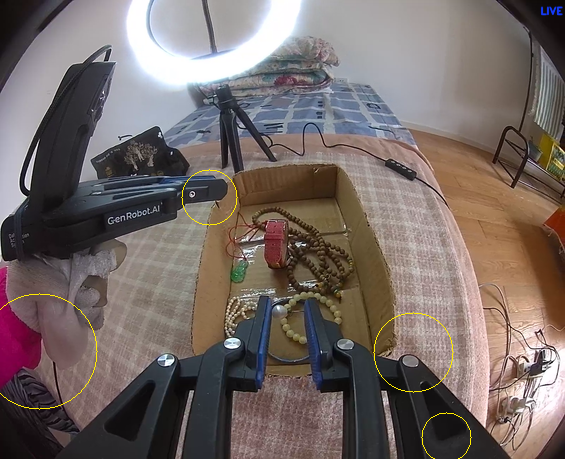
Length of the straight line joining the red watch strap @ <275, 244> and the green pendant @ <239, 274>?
Approx. 6.9 cm.

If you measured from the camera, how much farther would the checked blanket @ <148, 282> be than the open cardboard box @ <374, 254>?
Approx. 7.0 cm.

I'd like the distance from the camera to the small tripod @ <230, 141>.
Approx. 33.2 cm.

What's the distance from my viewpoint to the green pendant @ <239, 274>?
Approx. 26.2 cm.

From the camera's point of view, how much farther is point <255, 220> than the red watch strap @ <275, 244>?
Approx. 8.3 cm.

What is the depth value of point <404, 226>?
Approx. 28.4 cm.

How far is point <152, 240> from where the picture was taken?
Approx. 32.8 cm.

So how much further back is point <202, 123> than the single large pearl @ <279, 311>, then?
Approx. 52.8 cm.

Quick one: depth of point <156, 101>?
Approx. 69.9 cm.

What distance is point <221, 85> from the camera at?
Approx. 27.0 cm.

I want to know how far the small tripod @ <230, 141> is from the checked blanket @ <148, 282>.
Approx. 26.3 cm.

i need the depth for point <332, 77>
Approx. 79.9 cm.

